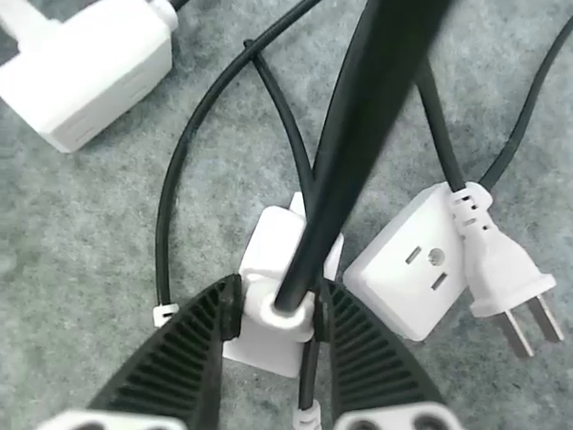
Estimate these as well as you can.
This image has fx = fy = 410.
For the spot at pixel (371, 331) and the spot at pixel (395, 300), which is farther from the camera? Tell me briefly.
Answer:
The spot at pixel (395, 300) is the farther one.
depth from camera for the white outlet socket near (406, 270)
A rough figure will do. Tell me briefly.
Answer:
The depth is 6 inches.
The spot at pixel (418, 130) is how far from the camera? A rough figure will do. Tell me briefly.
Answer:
I'd say 7 inches.
